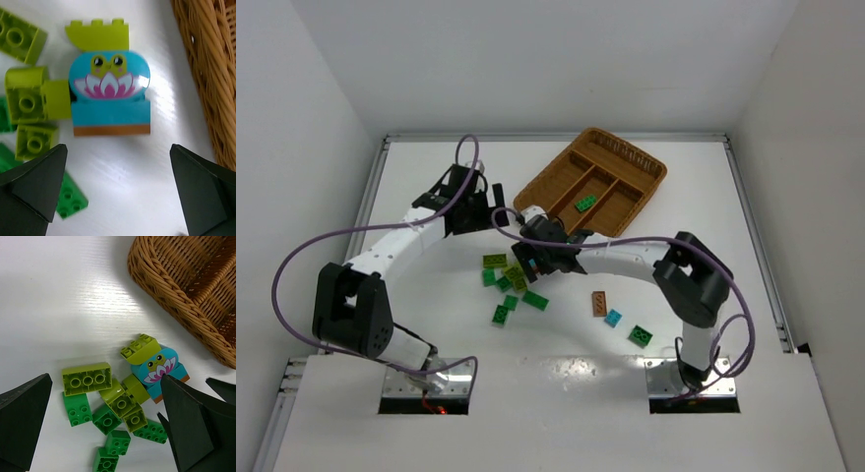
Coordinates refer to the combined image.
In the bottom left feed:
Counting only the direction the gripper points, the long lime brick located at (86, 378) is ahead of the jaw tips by six centimetres.
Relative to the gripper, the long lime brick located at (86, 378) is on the left.
